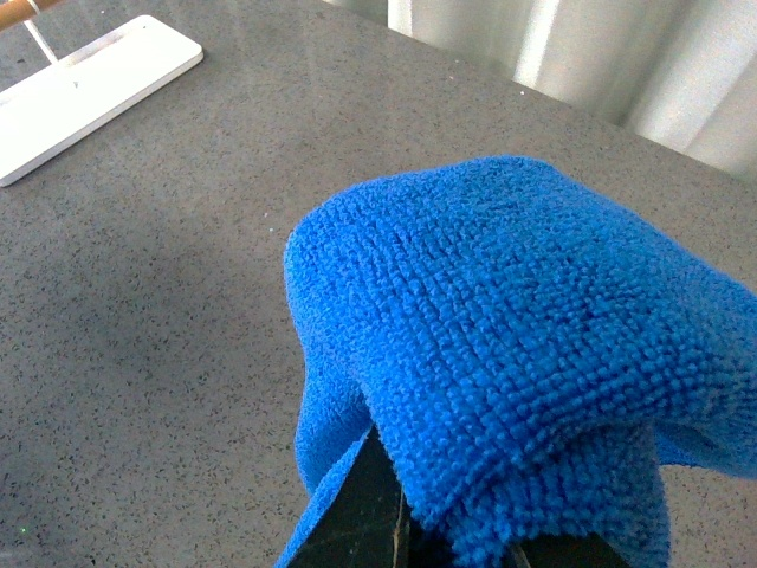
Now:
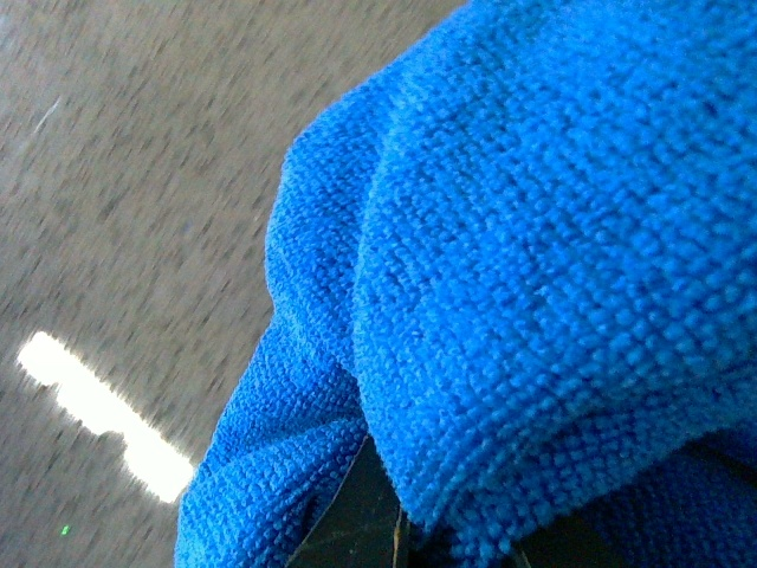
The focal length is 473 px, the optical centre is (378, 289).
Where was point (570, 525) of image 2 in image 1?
on the gripper
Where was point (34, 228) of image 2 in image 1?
[200, 237]
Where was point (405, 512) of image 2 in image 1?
on the gripper
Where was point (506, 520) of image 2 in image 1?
on the gripper
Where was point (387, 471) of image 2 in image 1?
on the gripper
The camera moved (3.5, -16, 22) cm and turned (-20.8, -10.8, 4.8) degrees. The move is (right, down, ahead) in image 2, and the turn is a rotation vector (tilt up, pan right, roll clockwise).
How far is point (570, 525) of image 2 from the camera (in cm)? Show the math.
Match in image 1: it moves with the camera, so can't triangulate
Estimated depth ≈ 5.7 cm
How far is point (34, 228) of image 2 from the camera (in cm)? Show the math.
Match in image 1: (200, 237)
Lens distortion: small
With the camera's turn undone = (200, 237) rotated by (20.8, 10.8, -4.8) degrees = (272, 68)
Parallax in x = 272 − 34 = 238 px
Pixels from centre = 272 − 378 = -106 px
Depth = (focal length × move right − pixels from centre × move ahead) ÷ parallax = (473 × 3.5 − (-106) × 22) ÷ 238 = (1655.5 − (-2332)) ÷ 238 = 3987.5 ÷ 238 = 16.8 cm
